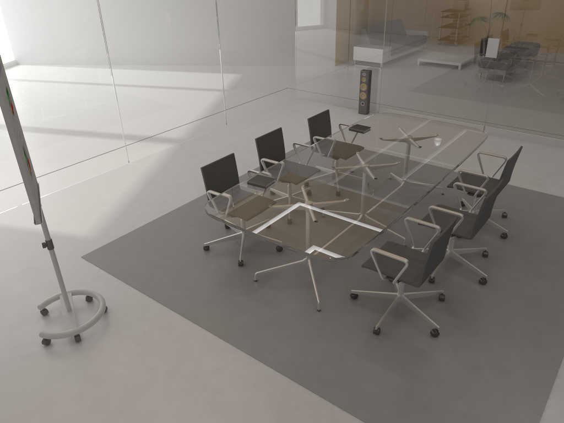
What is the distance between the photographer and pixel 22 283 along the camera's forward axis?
13.7 ft

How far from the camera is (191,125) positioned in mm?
7191

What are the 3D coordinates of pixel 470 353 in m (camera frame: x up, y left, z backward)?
(-0.97, -1.29, -3.35)

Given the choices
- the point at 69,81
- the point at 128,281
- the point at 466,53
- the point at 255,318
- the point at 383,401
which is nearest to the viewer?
the point at 383,401

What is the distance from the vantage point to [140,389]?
3152 millimetres

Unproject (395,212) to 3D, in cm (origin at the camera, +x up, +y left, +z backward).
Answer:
(-1, -85, -363)

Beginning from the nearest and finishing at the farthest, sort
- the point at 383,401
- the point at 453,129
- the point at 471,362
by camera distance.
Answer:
the point at 383,401 < the point at 471,362 < the point at 453,129

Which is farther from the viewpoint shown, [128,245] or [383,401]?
[128,245]

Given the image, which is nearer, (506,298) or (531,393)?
(531,393)

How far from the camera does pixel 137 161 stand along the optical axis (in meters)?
6.54

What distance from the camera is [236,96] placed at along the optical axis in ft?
25.5

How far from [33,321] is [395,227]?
3.30m

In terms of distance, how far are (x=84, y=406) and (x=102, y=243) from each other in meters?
1.98

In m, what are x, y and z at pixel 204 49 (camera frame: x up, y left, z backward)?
(2.31, 1.11, -6.99)

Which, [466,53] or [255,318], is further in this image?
[466,53]

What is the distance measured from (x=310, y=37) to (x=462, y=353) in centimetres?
641

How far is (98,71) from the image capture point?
579cm

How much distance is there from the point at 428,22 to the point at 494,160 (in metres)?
2.28

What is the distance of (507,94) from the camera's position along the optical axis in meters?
6.74

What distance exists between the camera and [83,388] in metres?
3.17

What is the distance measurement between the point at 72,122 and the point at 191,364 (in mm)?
3656

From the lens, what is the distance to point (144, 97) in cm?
640

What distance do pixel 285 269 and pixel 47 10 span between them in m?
3.72
